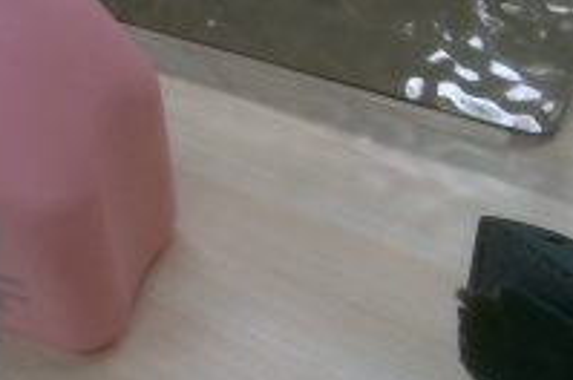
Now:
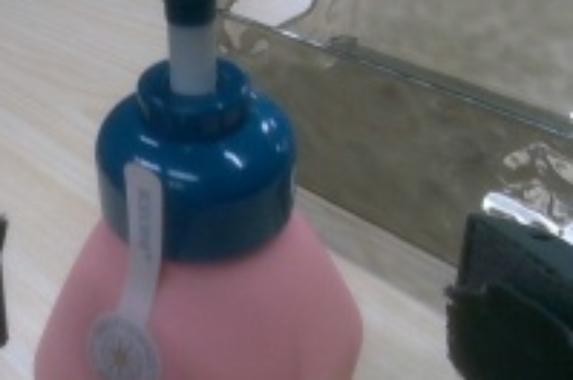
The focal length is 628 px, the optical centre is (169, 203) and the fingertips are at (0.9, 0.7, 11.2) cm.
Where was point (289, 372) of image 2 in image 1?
[51, 90]
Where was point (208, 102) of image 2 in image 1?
out of view
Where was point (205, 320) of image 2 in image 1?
out of view
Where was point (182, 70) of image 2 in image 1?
out of view
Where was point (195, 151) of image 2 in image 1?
out of view
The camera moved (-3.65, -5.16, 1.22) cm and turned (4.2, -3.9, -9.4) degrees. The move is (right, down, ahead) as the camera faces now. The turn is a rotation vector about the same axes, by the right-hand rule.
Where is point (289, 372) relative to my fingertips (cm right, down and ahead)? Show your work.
In image 1: (51, 90)
Lens distortion: small
Without the rotation = (51, 90) rotated by (-4.2, 3.9, 9.4) degrees = (111, 124)
Parallax in y = 124 - 372 = -248 px
Pixels from centre = 124 - 203 = -79 px
Depth = (focal length · move down - pixels from centre · move ahead) / parallax = (628 · (-5.16) - (-79) · 1.22) / (-248) = (-3240.48 - (-96.38)) / (-248) = -3144.1 / (-248) = 12.7 cm
Right of the camera = (x - centre x) · depth / focal length = (289 - 169) · 12.7 / 628 = 2.4 cm
Down from the camera = (y - centre y) · depth / focal length = (372 - 203) · 12.7 / 628 = 3.4 cm
Offset = (right, down, depth) - fingertips = (2.4, 3.4, 12.7) - (0.9, 0.7, 11.2) = (1.5, 2.7, 1.5) cm
Between the fingers? no
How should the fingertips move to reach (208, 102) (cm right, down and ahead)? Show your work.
In image 1: out of view, so can't triangulate
Depth by eye ≈ 10.5 cm
Right of the camera = (x - centre x) · depth / focal length = (208 - 169) · 10.5 / 628 = 0.7 cm
Down from the camera = (y - centre y) · depth / focal length = (102 - 203) · 10.5 / 628 = -1.7 cm
Offset = (right, down, depth) - fingertips = (0.7, -1.7, 10.5) - (0.9, 0.7, 11.2) = (-0.2, -2.4, -0.7) cm
Between the fingers? no
